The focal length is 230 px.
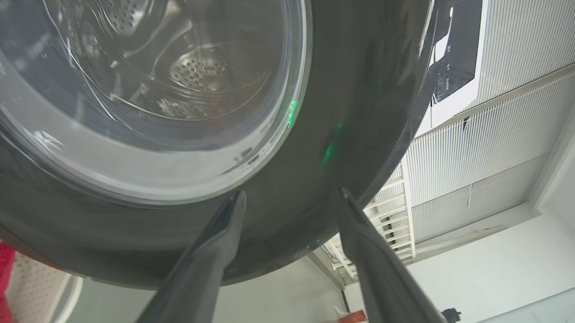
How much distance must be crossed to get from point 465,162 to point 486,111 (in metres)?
0.478

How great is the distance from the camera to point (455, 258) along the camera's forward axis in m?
2.402

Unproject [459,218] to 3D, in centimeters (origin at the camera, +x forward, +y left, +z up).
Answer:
(237.2, -187.4, -62.5)

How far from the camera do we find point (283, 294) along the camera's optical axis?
1.316 metres

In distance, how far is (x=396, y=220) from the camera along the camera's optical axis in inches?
86.12

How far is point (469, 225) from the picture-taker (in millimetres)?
2516

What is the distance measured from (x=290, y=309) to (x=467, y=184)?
1.895 m

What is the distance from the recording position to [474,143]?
5.495 feet

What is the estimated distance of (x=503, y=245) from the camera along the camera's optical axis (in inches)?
89.41

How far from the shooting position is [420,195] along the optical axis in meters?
2.010

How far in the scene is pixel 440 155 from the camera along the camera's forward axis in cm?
171.7

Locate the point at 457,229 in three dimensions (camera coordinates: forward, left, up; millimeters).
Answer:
(2540, -1997, -792)

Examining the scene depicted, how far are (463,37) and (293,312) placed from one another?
1.510m

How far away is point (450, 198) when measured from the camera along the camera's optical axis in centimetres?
210.5

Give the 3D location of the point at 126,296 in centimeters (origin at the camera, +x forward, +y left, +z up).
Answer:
(53.1, 39.8, -33.4)

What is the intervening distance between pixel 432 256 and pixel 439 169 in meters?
1.330
